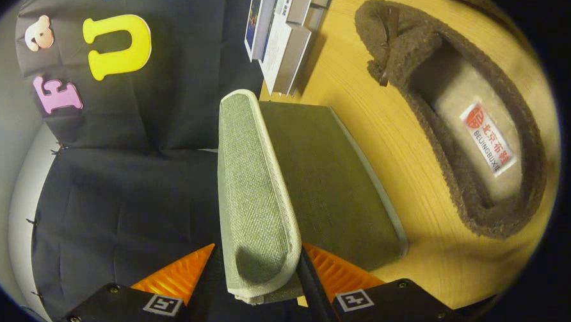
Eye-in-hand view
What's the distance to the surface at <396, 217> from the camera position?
Relative to the camera, the surface at <396, 217> sits at a depth of 8.4 in.
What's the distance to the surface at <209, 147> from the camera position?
Relative to the camera, the surface at <209, 147> sits at a depth of 44.3 in.
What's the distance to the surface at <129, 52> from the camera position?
Relative to the camera, the surface at <129, 52> sits at a depth of 21.5 in.
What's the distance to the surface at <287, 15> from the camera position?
Relative to the camera, the surface at <287, 15> sits at a depth of 11.4 in.
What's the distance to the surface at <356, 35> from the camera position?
Relative to the camera, the surface at <356, 35> sits at a depth of 9.8 in.
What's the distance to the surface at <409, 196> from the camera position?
Relative to the camera, the surface at <409, 196> sits at a depth of 8.2 in.
